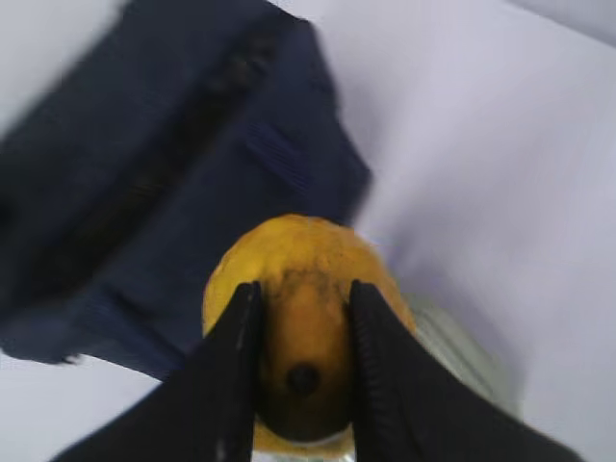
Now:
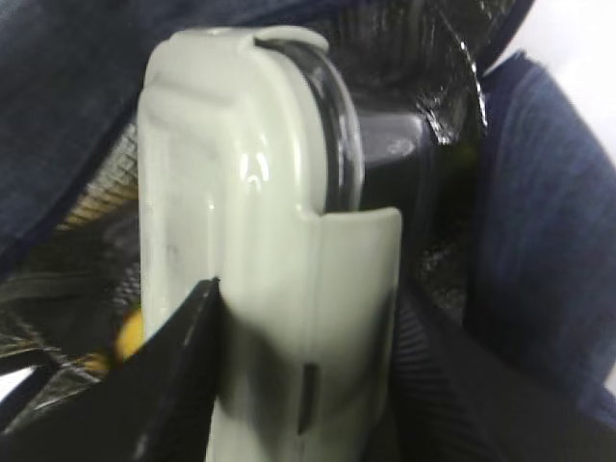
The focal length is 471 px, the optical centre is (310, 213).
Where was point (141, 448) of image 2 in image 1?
on the gripper
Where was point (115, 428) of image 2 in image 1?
on the gripper
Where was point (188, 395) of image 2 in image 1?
on the gripper
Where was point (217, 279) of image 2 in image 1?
moved
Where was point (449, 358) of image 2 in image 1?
on the gripper
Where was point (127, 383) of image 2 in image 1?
on the gripper
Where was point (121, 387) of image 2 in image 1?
on the gripper
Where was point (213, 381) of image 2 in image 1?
on the gripper
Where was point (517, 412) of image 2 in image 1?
on the gripper
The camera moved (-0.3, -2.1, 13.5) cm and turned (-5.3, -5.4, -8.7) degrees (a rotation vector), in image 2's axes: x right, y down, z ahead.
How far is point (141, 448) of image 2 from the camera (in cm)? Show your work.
In image 1: it moves with the camera, so can't triangulate
Estimated depth ≈ 6.4 cm
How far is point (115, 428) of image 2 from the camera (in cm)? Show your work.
In image 1: it moves with the camera, so can't triangulate
Estimated depth ≈ 6.3 cm
